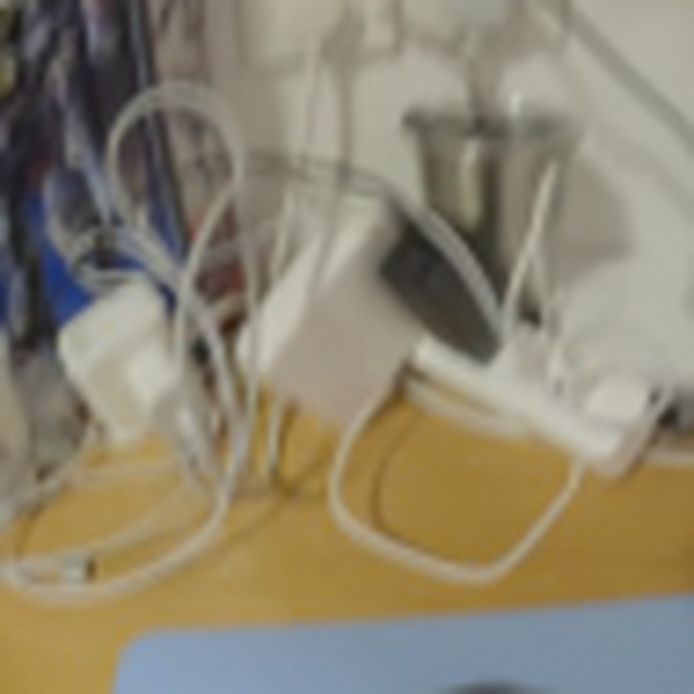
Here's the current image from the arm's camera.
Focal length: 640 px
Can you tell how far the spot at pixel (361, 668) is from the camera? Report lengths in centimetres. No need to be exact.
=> That's 21 cm.
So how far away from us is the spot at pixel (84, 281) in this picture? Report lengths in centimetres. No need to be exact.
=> I'd say 38 cm.
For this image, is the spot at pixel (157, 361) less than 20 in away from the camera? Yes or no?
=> yes
